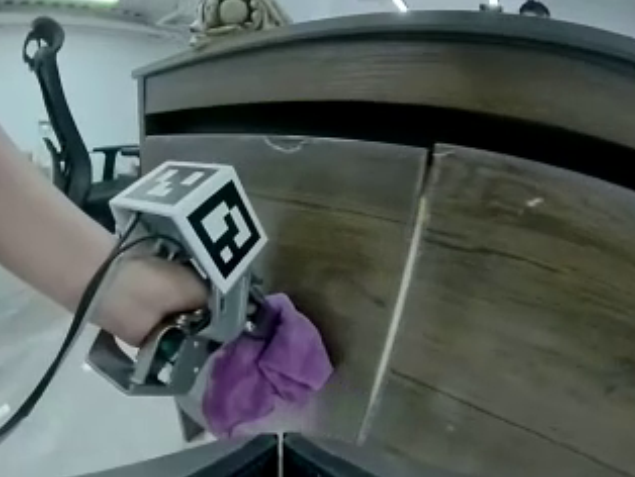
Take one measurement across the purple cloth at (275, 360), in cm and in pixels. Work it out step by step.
Real span ~ 15.0 cm
Edge pixels: (209, 427), (312, 324)
Apparent span = sqrt((312 - 209)**2 + (427 - 324)**2) = 146 px
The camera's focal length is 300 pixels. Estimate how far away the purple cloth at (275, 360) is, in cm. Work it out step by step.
Depth = focal length * real span / apparent span = 300 * 15.0 / 146 = 30.8 cm
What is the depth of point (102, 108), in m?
3.918
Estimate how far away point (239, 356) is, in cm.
29.8
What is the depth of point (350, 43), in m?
0.191
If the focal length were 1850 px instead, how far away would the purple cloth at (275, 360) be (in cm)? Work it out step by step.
Depth = focal length * real span / apparent span = 1850 * 15.0 / 146 = 190.1 cm
